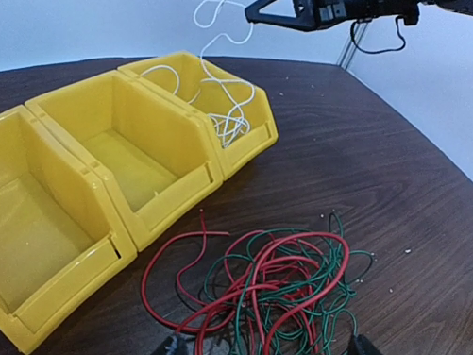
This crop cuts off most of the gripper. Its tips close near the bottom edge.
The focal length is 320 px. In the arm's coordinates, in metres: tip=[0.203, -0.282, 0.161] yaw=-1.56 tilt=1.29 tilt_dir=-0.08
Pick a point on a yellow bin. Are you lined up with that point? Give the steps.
Yellow bin: pixel (41, 236)
Going straight down, the gripper lands: below the image
Offset right in the image ~ -0.165 m
Offset up in the image ~ 0.111 m
Image right, in the arm's axes = (cos(yaw), sin(yaw)) = (cos(-1.56), sin(-1.56)) = (0.011, -1.000)
Image up, in the arm's axes = (-sin(yaw), cos(yaw)) = (1.000, 0.011)
Move = offset right * image right + offset up * image up = -0.165 * (0.011, -1.000) + 0.111 * (1.000, 0.011) = (0.109, 0.166) m
New position = tip + move = (0.203, -0.282) + (0.109, 0.166) = (0.312, -0.116) m
Distance to move = sqrt(0.109**2 + 0.166**2) = 0.199 m
Lined up (within 0.02 m)? 0.199 >= 0.02, so no
